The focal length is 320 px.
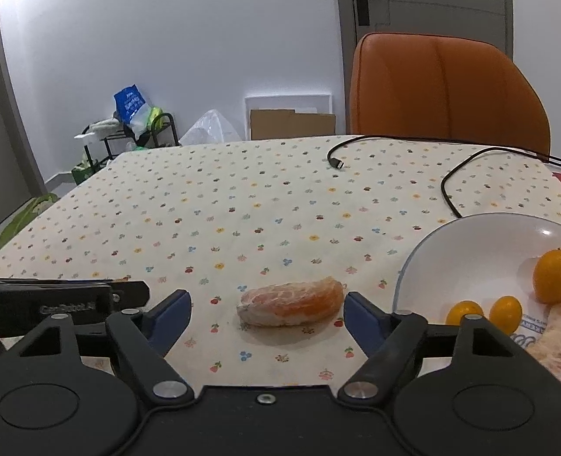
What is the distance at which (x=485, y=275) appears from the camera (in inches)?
8.05

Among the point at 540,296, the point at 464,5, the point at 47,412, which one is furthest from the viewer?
the point at 464,5

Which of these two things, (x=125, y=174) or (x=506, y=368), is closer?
(x=506, y=368)

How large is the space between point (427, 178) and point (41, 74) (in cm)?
270.1

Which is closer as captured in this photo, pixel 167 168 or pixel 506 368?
pixel 506 368

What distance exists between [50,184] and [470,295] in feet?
9.853

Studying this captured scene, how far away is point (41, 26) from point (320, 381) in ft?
8.945

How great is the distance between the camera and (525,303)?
0.598ft

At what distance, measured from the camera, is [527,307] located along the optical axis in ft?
0.587

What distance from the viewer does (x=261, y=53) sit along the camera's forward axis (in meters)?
1.502

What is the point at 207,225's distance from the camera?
316 millimetres

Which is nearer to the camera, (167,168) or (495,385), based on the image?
(495,385)

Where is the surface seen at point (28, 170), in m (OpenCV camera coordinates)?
(-2.090, -0.469, 2.092)

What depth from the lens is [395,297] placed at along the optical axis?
0.166m

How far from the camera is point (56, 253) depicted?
299mm

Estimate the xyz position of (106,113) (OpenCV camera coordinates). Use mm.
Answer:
(-1176, -771, 1891)

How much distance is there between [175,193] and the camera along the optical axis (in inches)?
14.96

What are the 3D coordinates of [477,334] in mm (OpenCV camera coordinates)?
(55, 30, 76)

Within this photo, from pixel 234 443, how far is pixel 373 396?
2.8 centimetres

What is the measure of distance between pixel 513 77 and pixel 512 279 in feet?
1.819

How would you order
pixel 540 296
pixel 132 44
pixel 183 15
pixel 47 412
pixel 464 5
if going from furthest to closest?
pixel 132 44 > pixel 183 15 > pixel 464 5 > pixel 540 296 > pixel 47 412

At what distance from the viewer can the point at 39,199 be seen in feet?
7.018

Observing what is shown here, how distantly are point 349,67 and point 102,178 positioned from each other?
1.353 m
